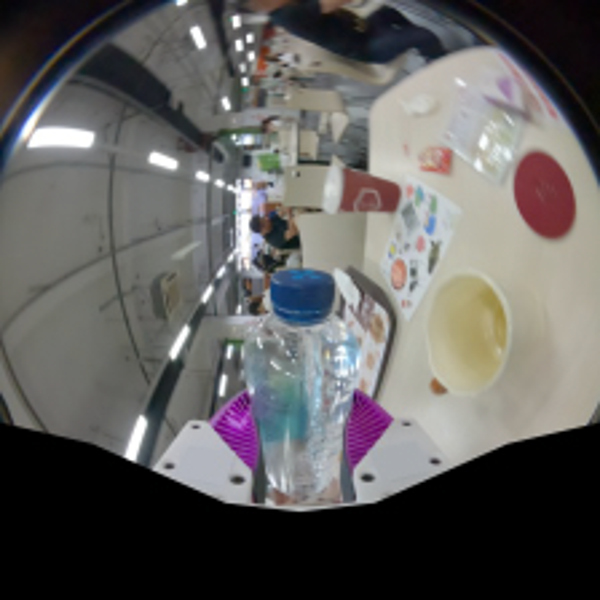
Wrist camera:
I need the depth offset of the white table at pixel column 462, row 202 relative to the pale cup at pixel column 470, row 333, please. Measure in cm. A rough figure will do.
5
In this picture, how far from the camera is pixel column 116, row 290? Measure in cm. A rough figure will do.
287
i need the depth for pixel column 282, row 234
Measure in cm. A rough figure will do.
267
What's the camera depth reading for pixel column 172, row 183? Measure in cm. A rough figure will do.
451
